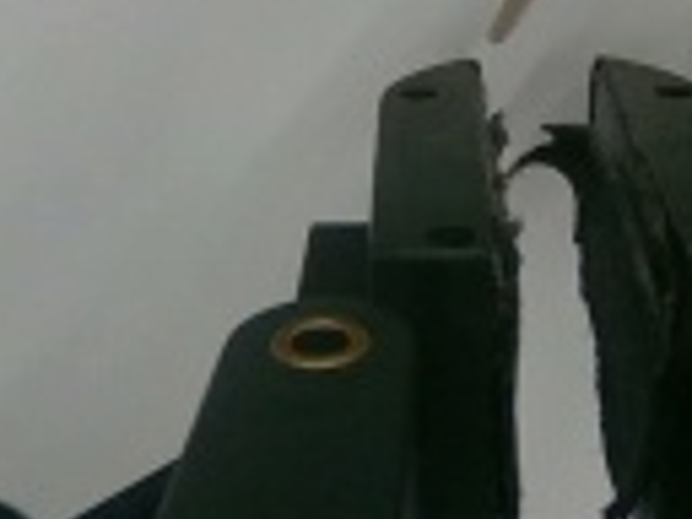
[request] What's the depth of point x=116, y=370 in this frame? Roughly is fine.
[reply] about 0.22 meters
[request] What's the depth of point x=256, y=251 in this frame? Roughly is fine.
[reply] about 0.23 meters
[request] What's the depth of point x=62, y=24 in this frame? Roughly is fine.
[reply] about 0.25 meters
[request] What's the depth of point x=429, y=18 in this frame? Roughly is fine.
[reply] about 0.26 meters
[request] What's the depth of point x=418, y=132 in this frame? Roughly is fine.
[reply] about 0.10 meters
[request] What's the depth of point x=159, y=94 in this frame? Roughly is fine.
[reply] about 0.24 meters
